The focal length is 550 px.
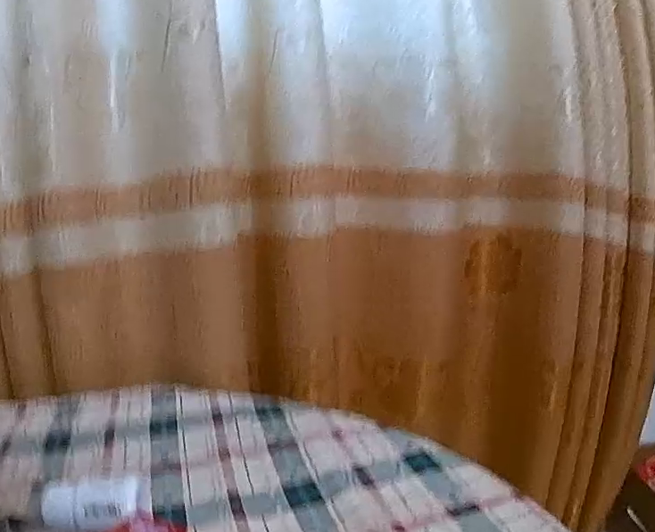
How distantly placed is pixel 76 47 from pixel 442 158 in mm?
383

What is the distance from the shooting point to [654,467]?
0.788 meters

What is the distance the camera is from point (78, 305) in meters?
0.453

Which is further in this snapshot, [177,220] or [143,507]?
[177,220]

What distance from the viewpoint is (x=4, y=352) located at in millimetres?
453

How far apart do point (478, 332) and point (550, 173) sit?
0.745ft

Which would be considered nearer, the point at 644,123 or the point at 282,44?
the point at 282,44

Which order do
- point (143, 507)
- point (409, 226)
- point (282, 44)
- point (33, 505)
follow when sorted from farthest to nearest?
point (409, 226), point (282, 44), point (33, 505), point (143, 507)

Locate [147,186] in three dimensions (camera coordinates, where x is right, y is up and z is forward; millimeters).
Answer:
(-154, 75, 465)

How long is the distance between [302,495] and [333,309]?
0.840ft

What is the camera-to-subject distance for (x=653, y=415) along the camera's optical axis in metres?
0.900

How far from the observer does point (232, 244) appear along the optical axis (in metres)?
0.466

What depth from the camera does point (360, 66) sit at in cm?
58.2

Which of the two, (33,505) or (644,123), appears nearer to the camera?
(33,505)

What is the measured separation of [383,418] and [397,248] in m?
0.207

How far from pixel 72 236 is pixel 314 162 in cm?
22.8

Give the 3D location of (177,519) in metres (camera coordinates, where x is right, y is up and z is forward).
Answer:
(-0.083, -0.142, 0.277)

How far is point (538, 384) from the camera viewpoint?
64.1 centimetres

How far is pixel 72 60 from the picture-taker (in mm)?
430

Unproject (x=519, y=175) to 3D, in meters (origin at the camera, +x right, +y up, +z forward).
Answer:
(0.239, 0.121, 0.649)

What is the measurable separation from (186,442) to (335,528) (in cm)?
13.7

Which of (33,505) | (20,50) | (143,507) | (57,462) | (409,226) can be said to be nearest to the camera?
(143,507)

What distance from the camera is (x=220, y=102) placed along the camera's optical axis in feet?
1.467
